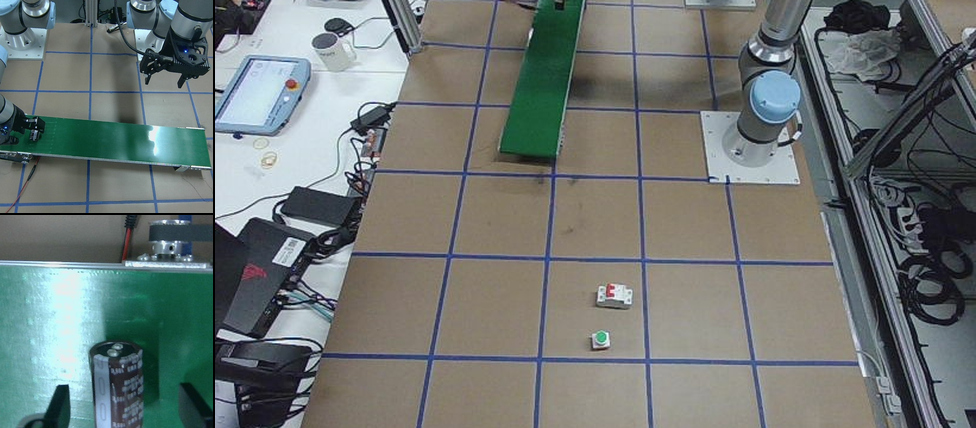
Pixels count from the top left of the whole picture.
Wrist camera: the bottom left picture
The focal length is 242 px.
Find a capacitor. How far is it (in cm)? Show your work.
Pixel: (117, 388)
Endpoints: (92, 385), (143, 385)
Apparent span = 143 − 92 = 51 px
Real span ≈ 3.0 cm
Depth = focal length × real span / apparent span = 242 × 3.0 / 51 = 14.2 cm
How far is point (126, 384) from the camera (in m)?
0.135
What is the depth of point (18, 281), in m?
0.163
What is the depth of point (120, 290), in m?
0.147
